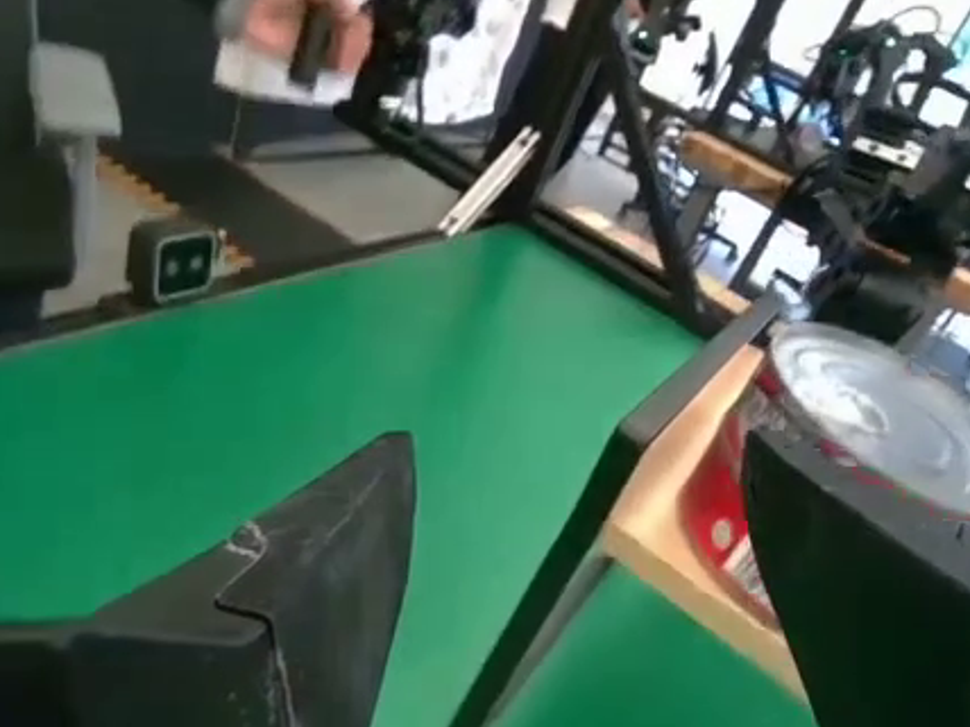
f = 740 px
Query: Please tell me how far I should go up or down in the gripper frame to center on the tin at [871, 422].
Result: 0.050 m down
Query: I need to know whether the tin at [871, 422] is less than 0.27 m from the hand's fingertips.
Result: Yes
